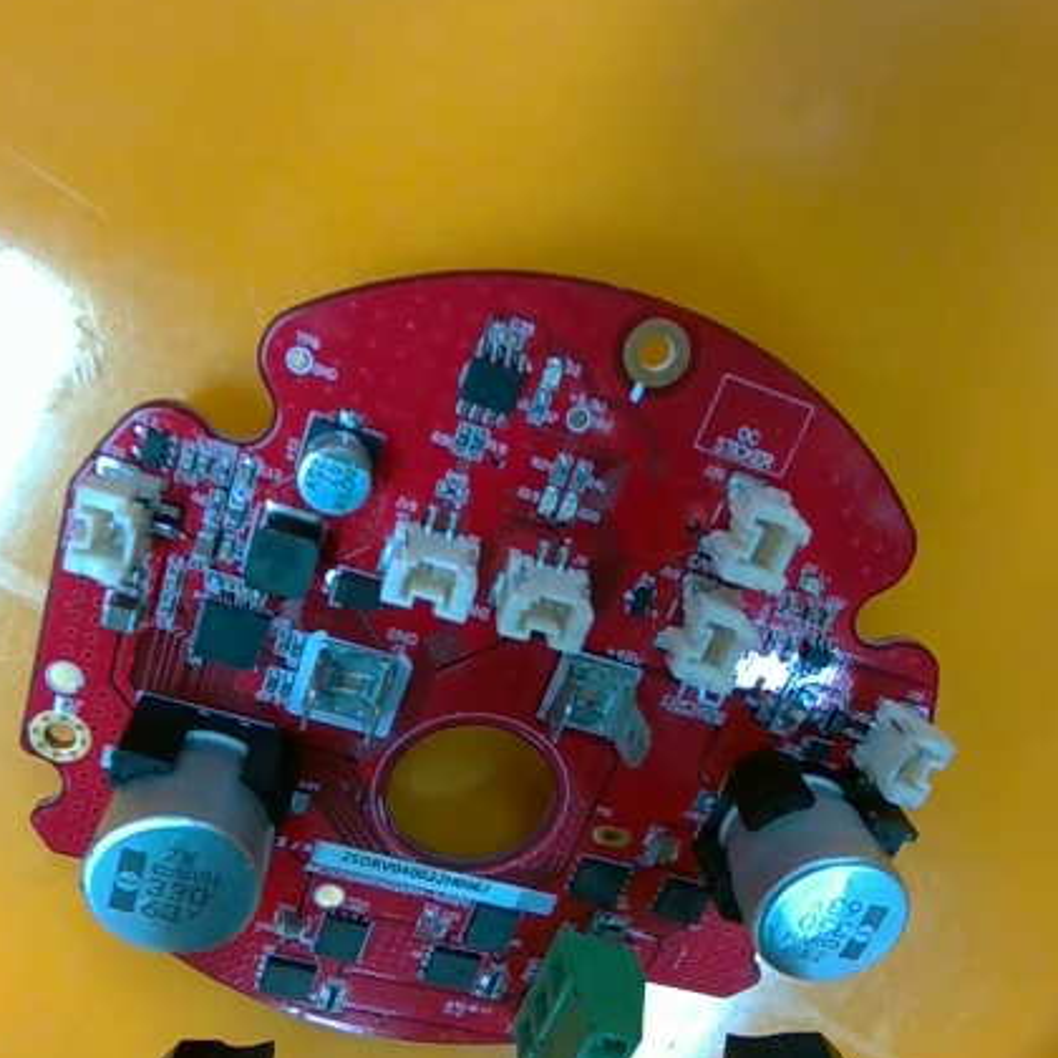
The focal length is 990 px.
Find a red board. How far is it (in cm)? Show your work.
Pixel: (651, 482)
Opposite edges: (55, 575), (841, 728)
Size in pixels = √((841 - 55)² + (728 - 575)²) = 801 px
Real size ≈ 8.0 cm
Distance = focal length · real size / size in pixels = 990 · 8.0 / 801 = 9.9 cm
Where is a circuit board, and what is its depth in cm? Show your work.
Pixel: (568, 565)
Opposite edges: (51, 577), (868, 731)
Size in pixels = √((868 - 51)² + (731 - 577)²) = 831 px
Real size ≈ 8.4 cm
Distance = focal length · real size / size in pixels = 990 · 8.4 / 831 = 10.0 cm
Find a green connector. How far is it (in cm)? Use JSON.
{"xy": [585, 1013], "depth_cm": 10.5}
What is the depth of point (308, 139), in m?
0.09
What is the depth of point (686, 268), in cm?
10.1
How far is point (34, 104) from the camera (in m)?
0.09
